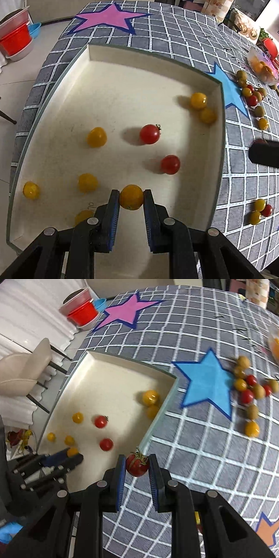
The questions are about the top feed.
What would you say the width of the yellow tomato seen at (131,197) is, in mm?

19 mm or so.

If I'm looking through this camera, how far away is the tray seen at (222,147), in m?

It's 0.142 m away.

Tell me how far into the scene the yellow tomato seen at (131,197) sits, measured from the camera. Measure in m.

Its depth is about 0.111 m.

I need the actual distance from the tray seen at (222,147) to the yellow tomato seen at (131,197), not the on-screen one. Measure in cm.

Estimated: 11.7 cm.

